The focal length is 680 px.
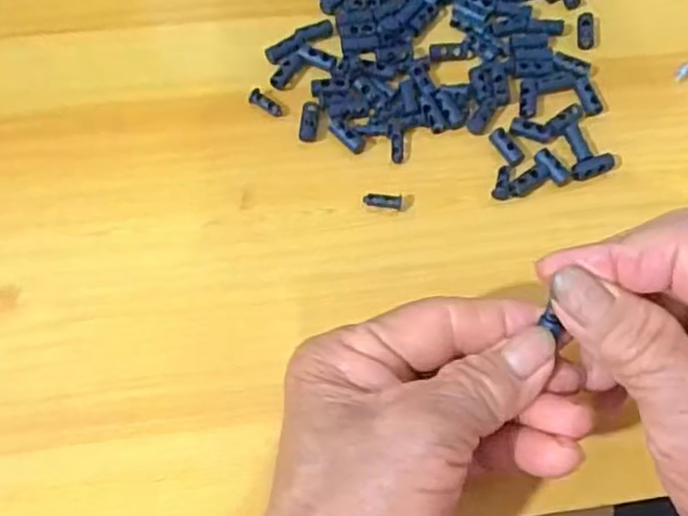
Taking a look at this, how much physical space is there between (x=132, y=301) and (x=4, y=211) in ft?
0.242

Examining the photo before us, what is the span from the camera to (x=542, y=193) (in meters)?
0.299

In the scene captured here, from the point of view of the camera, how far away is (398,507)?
0.574 feet

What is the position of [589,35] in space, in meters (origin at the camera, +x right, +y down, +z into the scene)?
(0.121, -0.110, 0.334)

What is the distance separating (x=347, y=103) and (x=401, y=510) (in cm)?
19.2

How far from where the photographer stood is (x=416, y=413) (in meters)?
0.185

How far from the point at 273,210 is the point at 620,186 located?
0.508 ft

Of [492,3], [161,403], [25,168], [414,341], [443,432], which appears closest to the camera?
[443,432]

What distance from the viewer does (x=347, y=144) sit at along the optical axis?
30.3 cm

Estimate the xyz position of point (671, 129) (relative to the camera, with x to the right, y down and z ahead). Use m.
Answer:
(0.153, -0.060, 0.315)

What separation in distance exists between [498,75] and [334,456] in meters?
0.208

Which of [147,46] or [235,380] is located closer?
[235,380]

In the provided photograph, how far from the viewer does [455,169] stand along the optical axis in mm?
304

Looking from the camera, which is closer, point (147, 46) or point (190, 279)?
point (190, 279)

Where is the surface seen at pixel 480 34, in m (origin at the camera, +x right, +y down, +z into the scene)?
(0.067, -0.109, 0.330)

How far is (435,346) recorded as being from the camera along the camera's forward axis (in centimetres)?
21.3

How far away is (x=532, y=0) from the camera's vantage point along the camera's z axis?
0.341 metres

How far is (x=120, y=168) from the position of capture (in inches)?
11.69

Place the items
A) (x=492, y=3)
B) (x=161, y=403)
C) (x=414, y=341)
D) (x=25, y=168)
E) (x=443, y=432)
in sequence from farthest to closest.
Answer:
(x=492, y=3) > (x=25, y=168) > (x=161, y=403) > (x=414, y=341) > (x=443, y=432)

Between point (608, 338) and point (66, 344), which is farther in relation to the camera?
point (66, 344)

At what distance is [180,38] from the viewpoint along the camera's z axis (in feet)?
1.080

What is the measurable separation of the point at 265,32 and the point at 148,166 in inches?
3.62

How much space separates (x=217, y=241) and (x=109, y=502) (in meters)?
0.108
